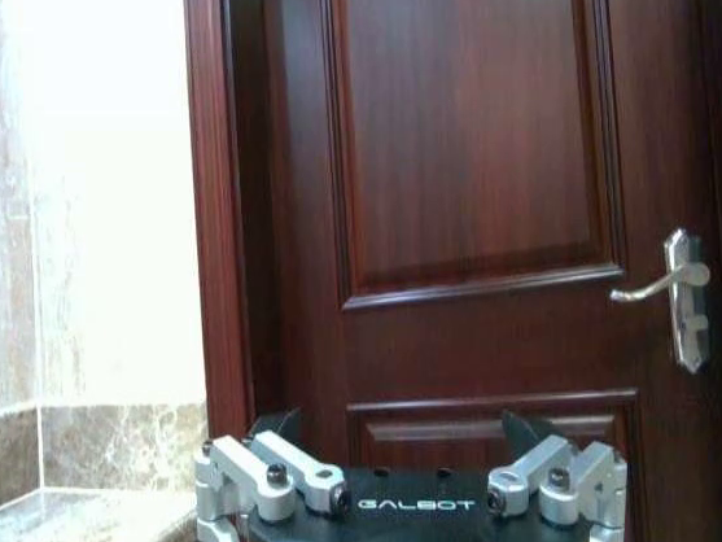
Comparing point (x=55, y=293) with point (x=223, y=87), the nearer to the camera is point (x=223, y=87).
The estimated depth of point (x=226, y=166) from the camera is 66.4 cm.
Point (x=226, y=166) and point (x=68, y=335) are 39.7 cm apart.
When point (x=512, y=158) and point (x=126, y=263) are compared by distance to the camera, the closer is point (x=512, y=158).
Between point (x=451, y=192) and point (x=68, y=335), the object deeper in the scene is point (x=68, y=335).
